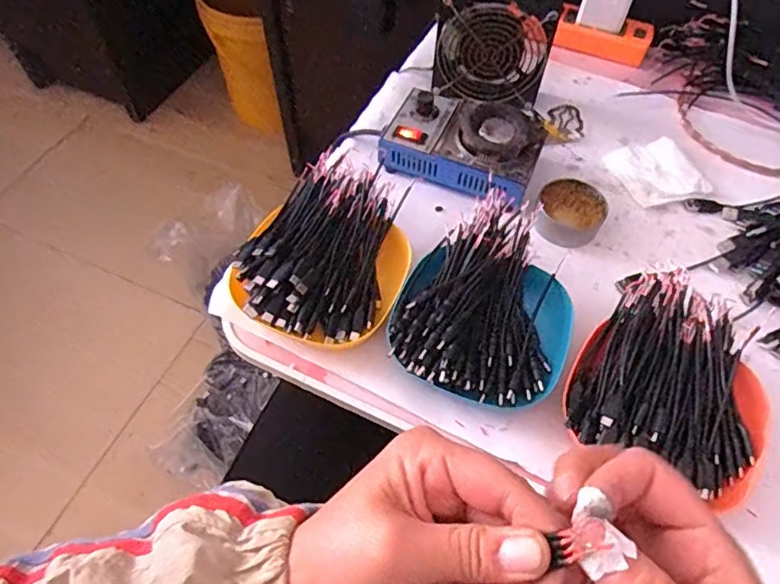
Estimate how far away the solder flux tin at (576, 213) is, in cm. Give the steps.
Opposite edges: (537, 215), (607, 215)
Physical size ≈ 6.8 cm
Apparent size = 607 − 537 = 70 px
Focal length ≈ 560 px
Depth = focal length × physical size / apparent size = 560 × 6.8 / 70 = 54.4 cm
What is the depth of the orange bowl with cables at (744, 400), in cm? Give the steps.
Opposite edges: (580, 347), (764, 464)
Physical size ≈ 16.9 cm
Apparent size = √((764 − 580)² + (464 − 347)²) = 218 px
Depth = focal length × physical size / apparent size = 560 × 16.9 / 218 = 43.4 cm
